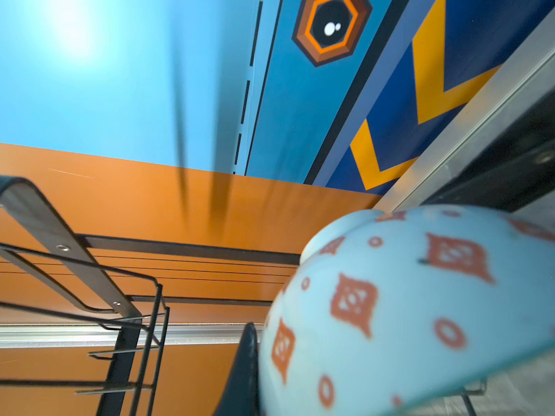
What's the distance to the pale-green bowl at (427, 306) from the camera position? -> 2.0 in
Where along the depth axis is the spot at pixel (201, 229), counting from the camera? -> 12.1 in
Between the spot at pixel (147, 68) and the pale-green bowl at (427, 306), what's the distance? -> 7.6 in
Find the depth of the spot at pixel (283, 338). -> 2.6 in
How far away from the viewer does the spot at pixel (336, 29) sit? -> 5.8 in
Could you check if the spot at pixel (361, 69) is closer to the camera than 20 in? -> Yes
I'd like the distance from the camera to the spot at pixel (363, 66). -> 6.5 in
